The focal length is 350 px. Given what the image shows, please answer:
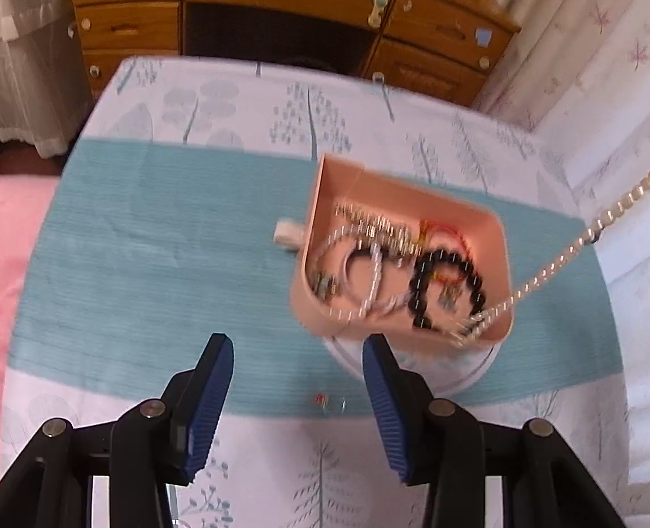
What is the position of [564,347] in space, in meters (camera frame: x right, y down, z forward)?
(0.268, 0.095, 0.312)

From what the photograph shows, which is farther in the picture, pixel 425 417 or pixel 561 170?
pixel 561 170

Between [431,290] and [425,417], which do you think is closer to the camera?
[425,417]

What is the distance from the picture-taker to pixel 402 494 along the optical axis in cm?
21.5

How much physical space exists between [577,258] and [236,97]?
1.567 feet

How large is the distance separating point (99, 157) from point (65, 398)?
0.219m

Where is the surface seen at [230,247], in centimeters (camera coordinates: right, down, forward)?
(-7.5, -1.3, 26.7)

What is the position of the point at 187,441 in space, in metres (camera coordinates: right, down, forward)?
(-0.032, 0.043, 0.071)

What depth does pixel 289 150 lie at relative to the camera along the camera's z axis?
326 mm

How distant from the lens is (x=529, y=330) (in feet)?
1.010

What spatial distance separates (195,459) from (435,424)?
0.195ft

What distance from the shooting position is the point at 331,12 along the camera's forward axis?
0.675 m

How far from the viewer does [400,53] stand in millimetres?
777

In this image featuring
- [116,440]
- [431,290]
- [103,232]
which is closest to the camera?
[116,440]

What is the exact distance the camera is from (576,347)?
317 millimetres

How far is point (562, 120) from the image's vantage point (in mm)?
568

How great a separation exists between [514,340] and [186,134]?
38.0cm

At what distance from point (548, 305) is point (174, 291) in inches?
14.70

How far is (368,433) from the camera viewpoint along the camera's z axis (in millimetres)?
231

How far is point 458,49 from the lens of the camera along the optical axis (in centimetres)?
74.6

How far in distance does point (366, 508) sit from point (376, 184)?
0.849 feet

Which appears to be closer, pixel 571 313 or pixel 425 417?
pixel 425 417

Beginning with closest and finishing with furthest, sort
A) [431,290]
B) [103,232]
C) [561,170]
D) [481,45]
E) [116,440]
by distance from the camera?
1. [116,440]
2. [103,232]
3. [431,290]
4. [561,170]
5. [481,45]
